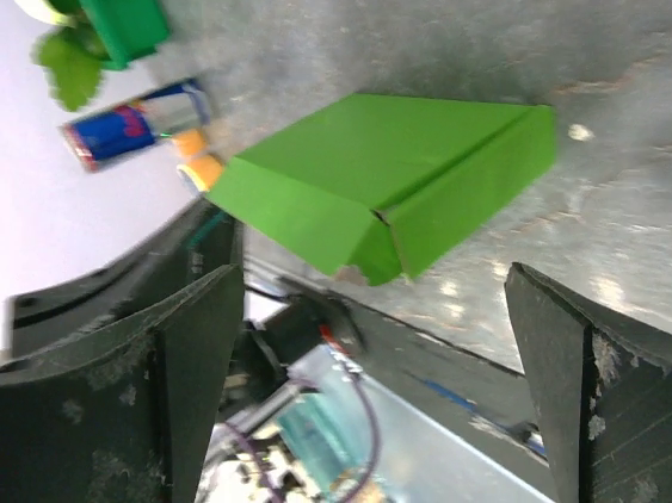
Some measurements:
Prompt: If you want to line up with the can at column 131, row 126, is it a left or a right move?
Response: Left.

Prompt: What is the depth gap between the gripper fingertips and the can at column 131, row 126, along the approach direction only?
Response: 268 millimetres.

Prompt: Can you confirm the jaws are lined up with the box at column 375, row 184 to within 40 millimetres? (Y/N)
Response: Y.

